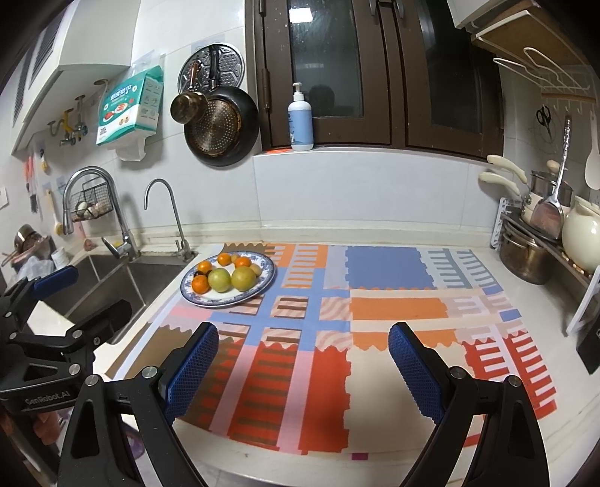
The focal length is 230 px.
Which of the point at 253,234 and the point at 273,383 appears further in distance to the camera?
the point at 253,234

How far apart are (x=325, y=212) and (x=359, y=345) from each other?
1.248 ft

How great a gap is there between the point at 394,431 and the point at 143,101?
2.808ft

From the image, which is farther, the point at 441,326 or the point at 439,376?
the point at 441,326

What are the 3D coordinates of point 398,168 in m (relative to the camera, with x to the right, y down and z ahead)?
(0.237, -0.225, 0.514)

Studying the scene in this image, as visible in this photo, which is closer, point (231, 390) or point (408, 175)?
point (231, 390)

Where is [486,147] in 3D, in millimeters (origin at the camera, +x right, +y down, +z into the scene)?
(556, -337, 473)

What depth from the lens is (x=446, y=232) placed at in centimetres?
55.6

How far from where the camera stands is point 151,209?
2.217 feet

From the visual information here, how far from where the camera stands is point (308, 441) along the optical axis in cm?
19.8

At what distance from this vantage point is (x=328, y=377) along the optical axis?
0.276 metres

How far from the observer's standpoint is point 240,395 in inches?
10.03

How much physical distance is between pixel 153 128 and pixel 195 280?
472mm

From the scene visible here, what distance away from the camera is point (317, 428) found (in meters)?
0.212

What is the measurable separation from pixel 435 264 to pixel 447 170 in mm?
250

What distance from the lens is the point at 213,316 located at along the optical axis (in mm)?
393

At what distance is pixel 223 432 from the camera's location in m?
0.206

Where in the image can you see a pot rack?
[544, 240]
